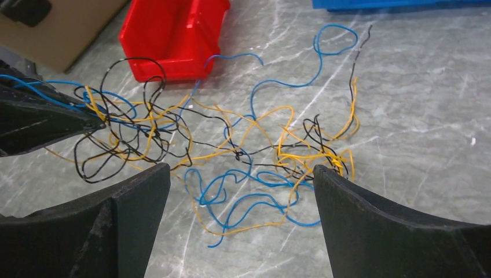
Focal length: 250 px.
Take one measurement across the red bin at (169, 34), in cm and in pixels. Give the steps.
Physical size ≈ 13.5 cm
Edges: (120, 40), (217, 40)
Apparent size = 217 − 120 = 97 px
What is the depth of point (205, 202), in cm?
30.7
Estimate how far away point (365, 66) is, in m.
0.301
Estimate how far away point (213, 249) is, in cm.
28.5
